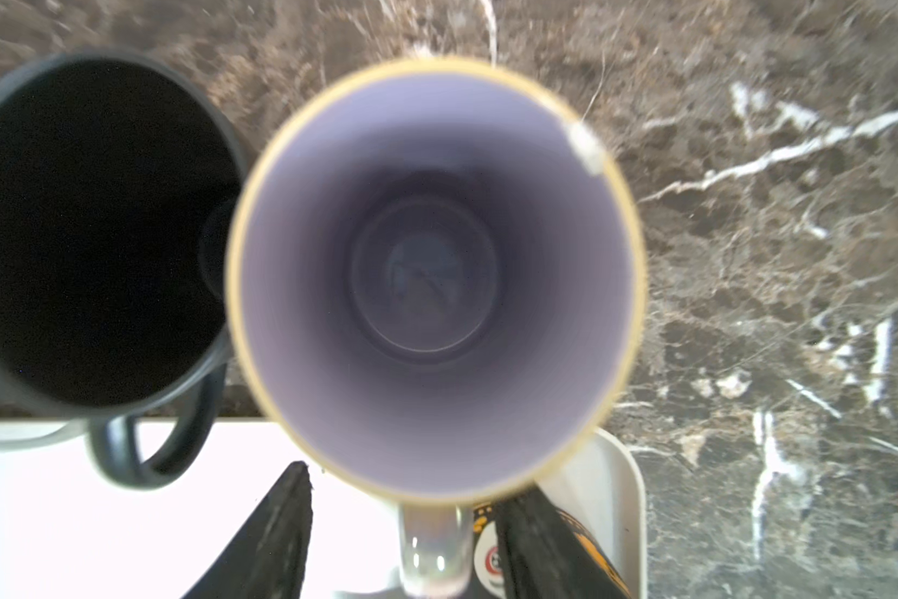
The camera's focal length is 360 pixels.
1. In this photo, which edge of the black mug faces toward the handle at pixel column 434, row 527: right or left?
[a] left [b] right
b
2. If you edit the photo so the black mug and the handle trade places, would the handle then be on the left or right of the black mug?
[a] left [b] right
a
